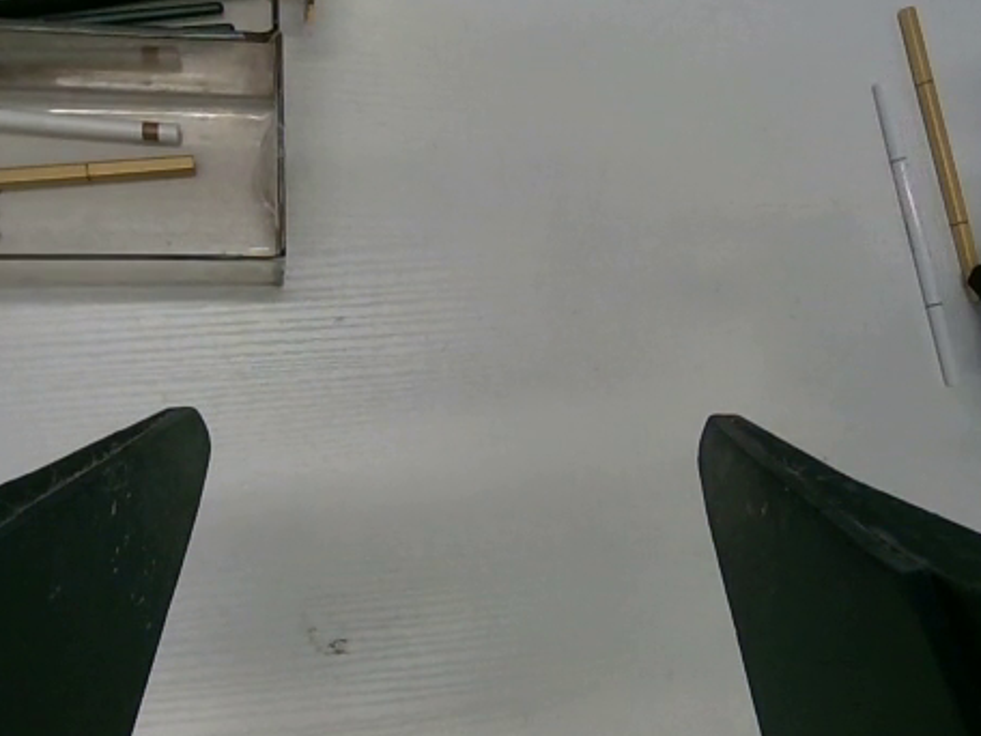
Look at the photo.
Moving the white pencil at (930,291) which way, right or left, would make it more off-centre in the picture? right
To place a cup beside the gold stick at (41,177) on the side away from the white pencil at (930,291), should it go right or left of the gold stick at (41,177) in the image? left
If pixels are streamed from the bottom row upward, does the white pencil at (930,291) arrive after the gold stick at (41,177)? no
